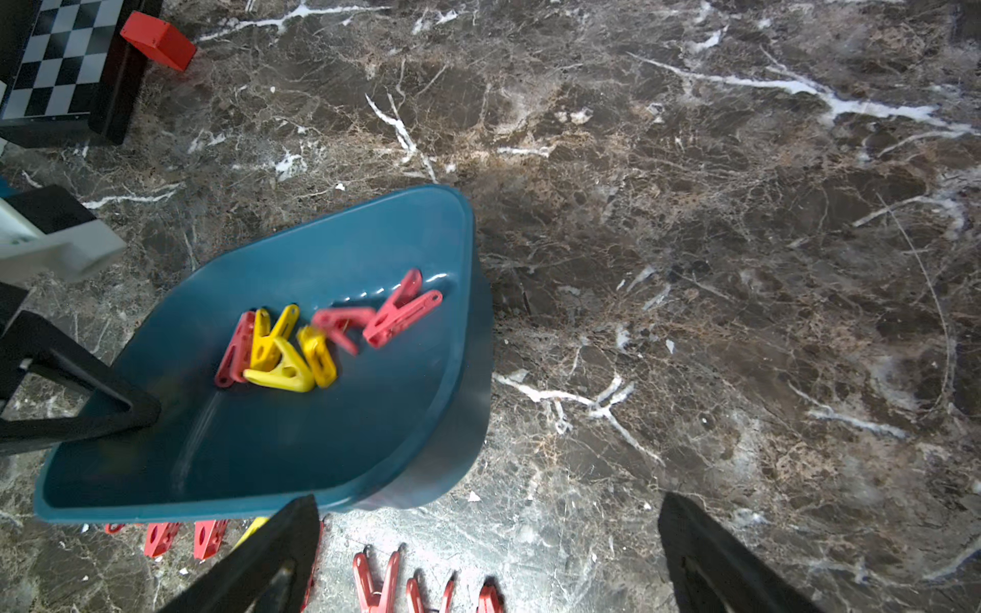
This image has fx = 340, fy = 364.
Question: Distance of the yellow clothespin seen at <311, 339> from the gripper fingertips?
(a) 13.2 cm (b) 42.4 cm (c) 19.5 cm (d) 28.7 cm
Answer: (c)

Question: Straight-line distance, gripper fingertips to the red clothespin seen at <403, 309>?
(a) 15.3 cm (b) 8.8 cm
Answer: (a)

